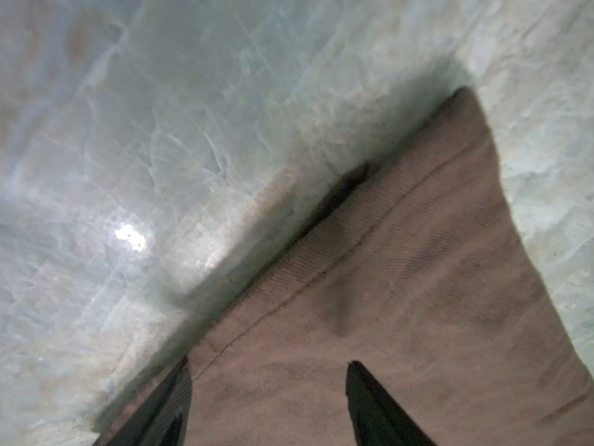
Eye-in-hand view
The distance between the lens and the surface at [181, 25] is 58 mm.
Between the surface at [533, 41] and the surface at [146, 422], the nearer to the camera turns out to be the surface at [146, 422].
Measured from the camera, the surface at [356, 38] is 72 mm away.
